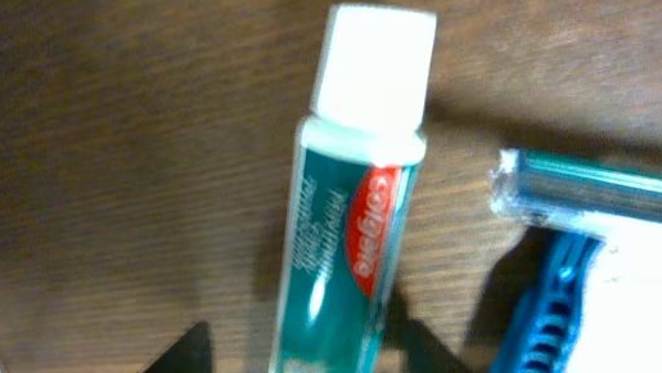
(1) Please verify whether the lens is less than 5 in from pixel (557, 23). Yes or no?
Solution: Yes
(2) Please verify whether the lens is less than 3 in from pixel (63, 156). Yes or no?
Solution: No
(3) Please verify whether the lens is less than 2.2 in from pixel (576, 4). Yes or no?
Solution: No
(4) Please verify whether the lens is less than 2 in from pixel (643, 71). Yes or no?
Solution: No
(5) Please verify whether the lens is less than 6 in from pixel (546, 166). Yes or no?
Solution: Yes
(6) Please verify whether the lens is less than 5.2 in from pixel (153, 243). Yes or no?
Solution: Yes
